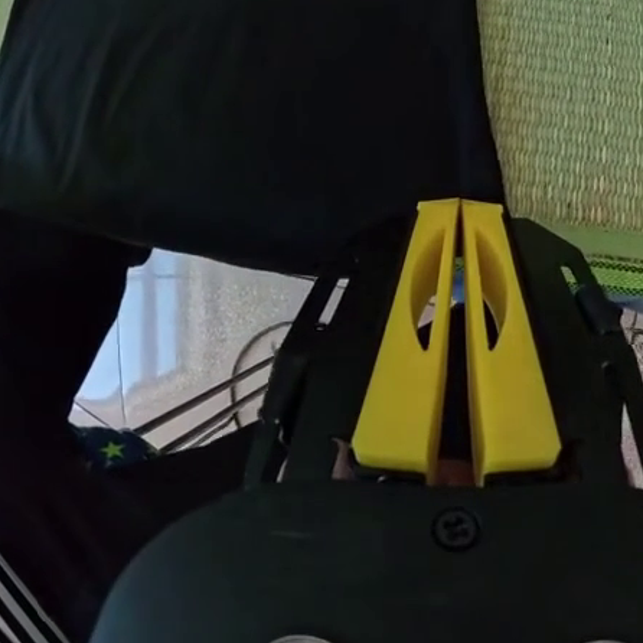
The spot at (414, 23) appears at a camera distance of 22.8 cm.
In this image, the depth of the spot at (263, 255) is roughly 31.9 cm.
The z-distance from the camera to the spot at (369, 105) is 25.2 cm.
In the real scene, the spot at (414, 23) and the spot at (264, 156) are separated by 14.8 cm, point to point.
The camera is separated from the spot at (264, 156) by 29.5 cm.
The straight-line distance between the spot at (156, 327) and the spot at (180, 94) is 139.5 cm.
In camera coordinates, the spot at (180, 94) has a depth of 32.5 cm.
